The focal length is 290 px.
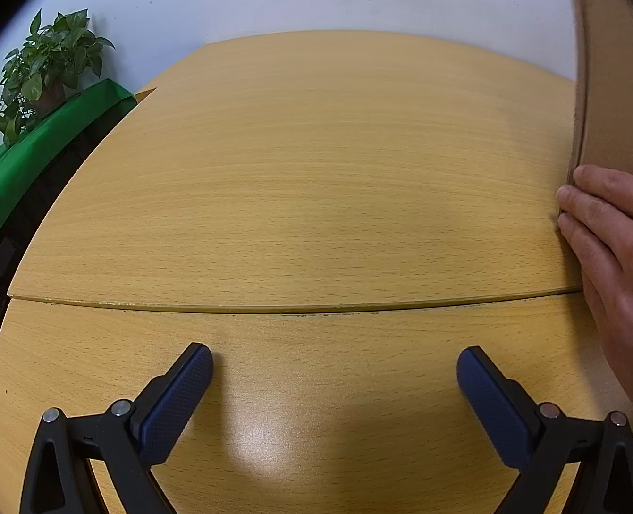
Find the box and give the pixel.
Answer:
[629,76]

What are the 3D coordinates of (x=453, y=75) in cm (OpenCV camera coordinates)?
(20.2, -27.7, 33.7)

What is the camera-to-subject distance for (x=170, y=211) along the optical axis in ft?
0.566

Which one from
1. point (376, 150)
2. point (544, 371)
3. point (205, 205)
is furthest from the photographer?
point (376, 150)

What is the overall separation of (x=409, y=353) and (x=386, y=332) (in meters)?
0.014

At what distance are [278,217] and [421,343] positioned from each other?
103mm

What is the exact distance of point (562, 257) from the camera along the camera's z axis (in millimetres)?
136

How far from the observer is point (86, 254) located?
6.05 inches

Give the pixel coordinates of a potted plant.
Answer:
(44, 71)

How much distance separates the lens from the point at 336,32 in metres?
0.538

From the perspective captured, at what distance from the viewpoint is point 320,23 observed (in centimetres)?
56.1

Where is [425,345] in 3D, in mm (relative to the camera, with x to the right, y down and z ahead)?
(48, 39, 117)

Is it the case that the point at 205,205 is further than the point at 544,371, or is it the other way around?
the point at 205,205

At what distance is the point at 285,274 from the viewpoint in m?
0.142

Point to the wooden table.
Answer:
[308, 170]

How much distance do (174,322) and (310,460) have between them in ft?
0.293

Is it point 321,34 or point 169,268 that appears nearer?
point 169,268

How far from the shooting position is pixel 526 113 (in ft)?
0.887

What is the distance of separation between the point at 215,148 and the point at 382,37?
22.07 inches

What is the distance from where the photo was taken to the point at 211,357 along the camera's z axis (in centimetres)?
11.1
